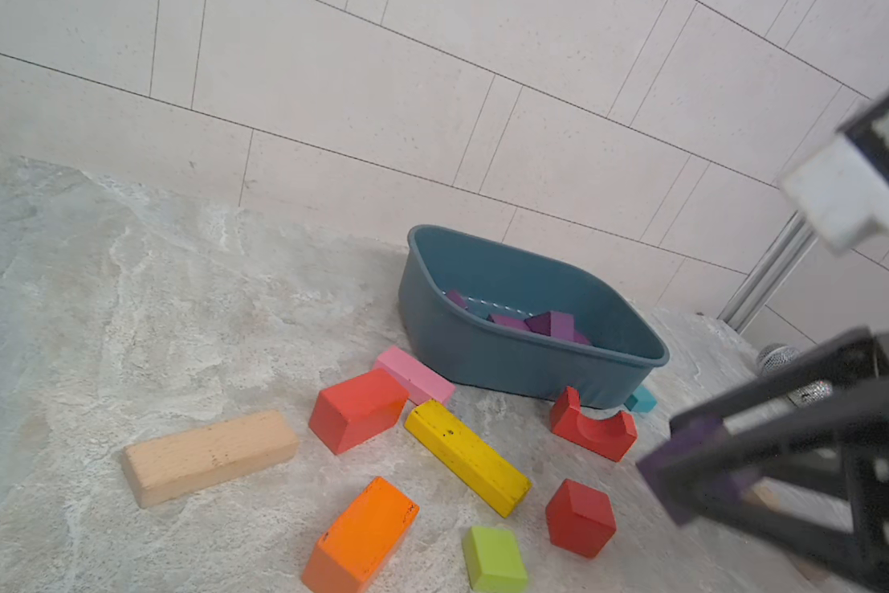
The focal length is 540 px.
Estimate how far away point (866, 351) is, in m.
0.20
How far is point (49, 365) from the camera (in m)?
0.33
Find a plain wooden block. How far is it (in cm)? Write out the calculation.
Position in the image: (176, 464)
Edge pixels: (128, 480), (288, 426)
Size in the image = √((288 - 128)² + (480 - 426)²) = 169 px
Physical size ≈ 9.1 cm
Distance from the camera = focal length · physical size / size in the image = 540 · 9.1 / 169 = 29.1 cm
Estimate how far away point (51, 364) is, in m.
0.33
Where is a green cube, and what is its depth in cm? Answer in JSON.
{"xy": [497, 574], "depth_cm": 30.4}
